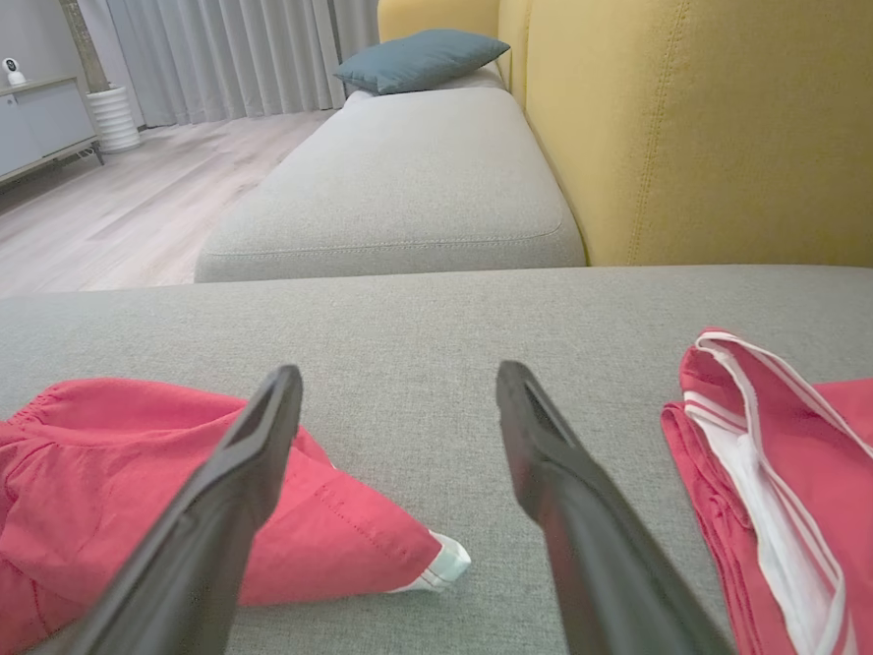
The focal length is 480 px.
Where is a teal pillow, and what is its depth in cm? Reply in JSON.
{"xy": [419, 61], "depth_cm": 153.4}
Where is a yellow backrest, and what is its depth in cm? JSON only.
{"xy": [747, 71], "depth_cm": 42.6}
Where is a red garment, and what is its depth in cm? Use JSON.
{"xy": [0, 510], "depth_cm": 22.0}
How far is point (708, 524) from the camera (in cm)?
21.6
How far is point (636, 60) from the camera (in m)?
0.485
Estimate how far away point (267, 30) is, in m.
3.327
